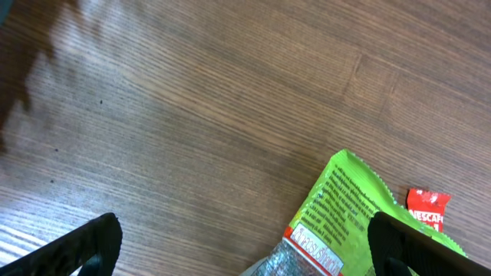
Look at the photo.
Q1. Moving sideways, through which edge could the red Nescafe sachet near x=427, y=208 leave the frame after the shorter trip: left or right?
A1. Right.

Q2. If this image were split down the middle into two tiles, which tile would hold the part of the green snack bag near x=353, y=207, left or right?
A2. Right.

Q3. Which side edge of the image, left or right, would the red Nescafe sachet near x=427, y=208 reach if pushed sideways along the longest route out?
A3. Left.

